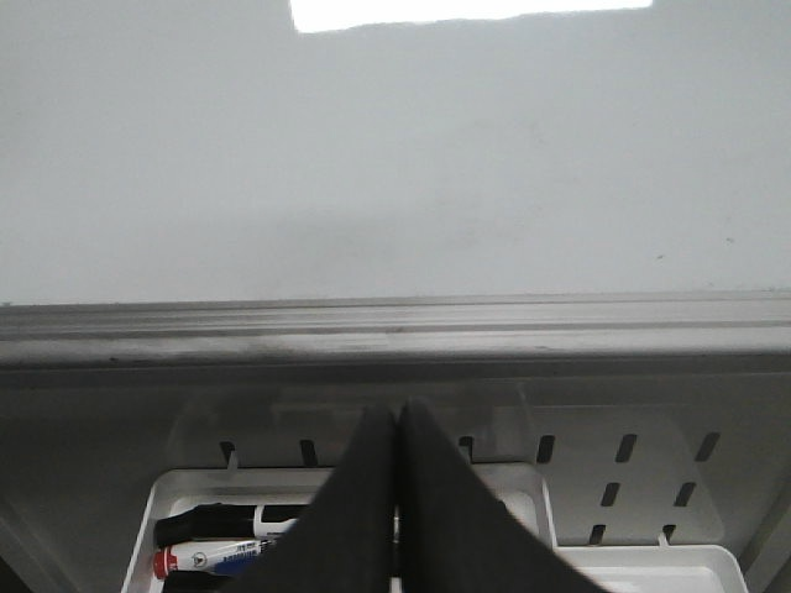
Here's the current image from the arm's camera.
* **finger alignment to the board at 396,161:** left by 0.001 m, up by 0.039 m
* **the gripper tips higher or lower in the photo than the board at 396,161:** lower
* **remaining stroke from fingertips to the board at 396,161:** 0.103 m
